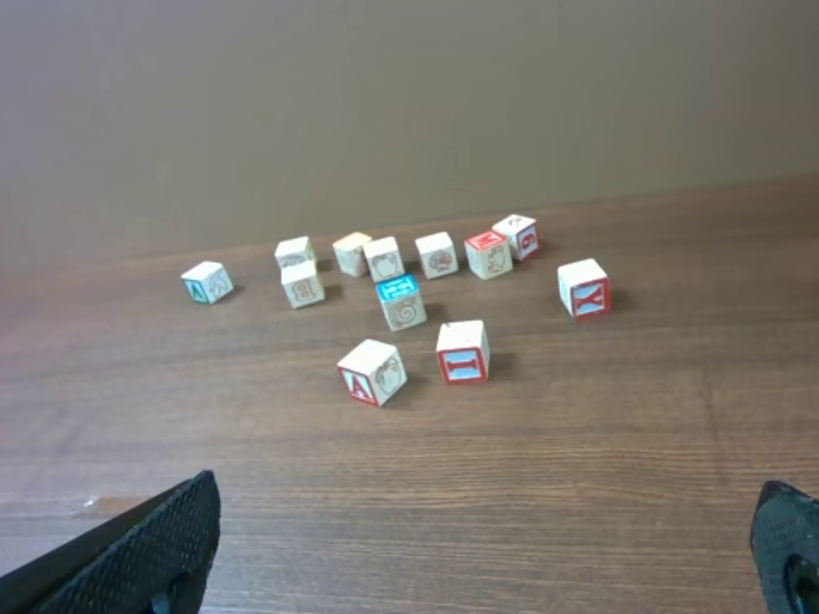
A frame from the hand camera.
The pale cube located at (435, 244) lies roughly 0.416 m from the fingertips.
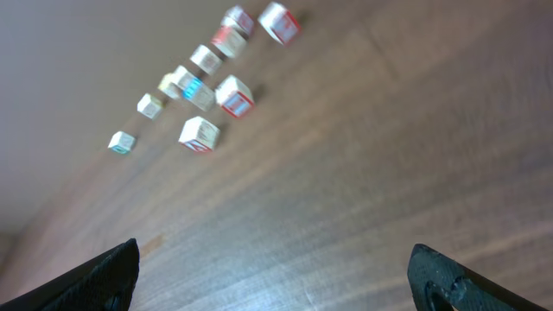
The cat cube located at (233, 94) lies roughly 0.240 m from the fingertips.
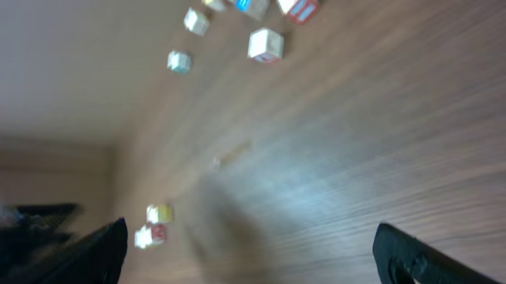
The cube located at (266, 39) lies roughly 0.277 m from the fingertips.
